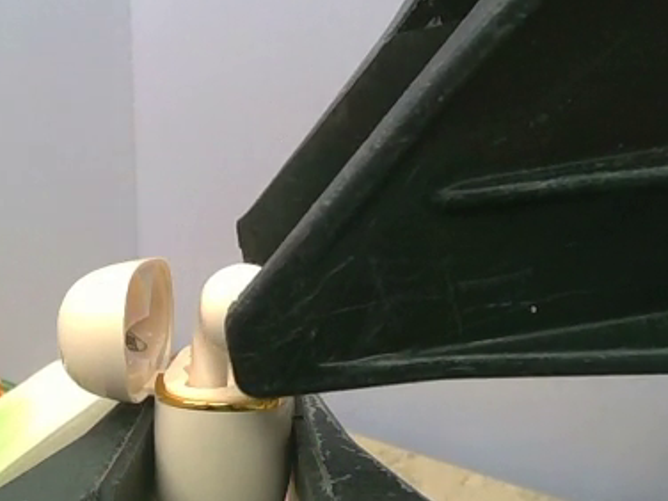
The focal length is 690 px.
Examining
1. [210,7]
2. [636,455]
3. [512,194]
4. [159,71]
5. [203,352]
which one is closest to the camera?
[512,194]

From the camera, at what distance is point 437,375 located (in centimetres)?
9.3

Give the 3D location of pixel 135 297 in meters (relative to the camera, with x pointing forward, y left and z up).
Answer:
(0.117, 0.034, -0.008)

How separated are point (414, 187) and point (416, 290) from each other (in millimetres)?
13

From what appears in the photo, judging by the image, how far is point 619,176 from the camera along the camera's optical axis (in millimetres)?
85

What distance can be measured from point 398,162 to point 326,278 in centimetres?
1.7

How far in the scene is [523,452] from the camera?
2.468ft

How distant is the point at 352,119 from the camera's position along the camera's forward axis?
6.32 inches

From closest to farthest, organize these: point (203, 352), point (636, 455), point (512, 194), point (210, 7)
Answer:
point (512, 194)
point (203, 352)
point (636, 455)
point (210, 7)

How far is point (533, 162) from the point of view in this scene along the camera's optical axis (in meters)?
0.089

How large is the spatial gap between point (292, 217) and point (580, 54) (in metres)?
0.089

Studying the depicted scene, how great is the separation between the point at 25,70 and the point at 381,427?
572mm

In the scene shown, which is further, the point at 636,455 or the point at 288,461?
the point at 636,455

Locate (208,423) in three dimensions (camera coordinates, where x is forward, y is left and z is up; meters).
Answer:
(0.103, 0.019, -0.026)

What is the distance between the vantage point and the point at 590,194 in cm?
8.9

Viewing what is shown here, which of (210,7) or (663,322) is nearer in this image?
(663,322)

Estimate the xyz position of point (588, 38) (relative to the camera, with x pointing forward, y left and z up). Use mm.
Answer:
(85, -29, 25)

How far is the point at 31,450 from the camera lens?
477 millimetres

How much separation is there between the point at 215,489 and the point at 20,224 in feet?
2.420

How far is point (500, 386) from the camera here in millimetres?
749

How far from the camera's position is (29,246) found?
77.4cm

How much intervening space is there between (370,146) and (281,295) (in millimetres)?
22

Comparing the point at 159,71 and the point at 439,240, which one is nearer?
the point at 439,240
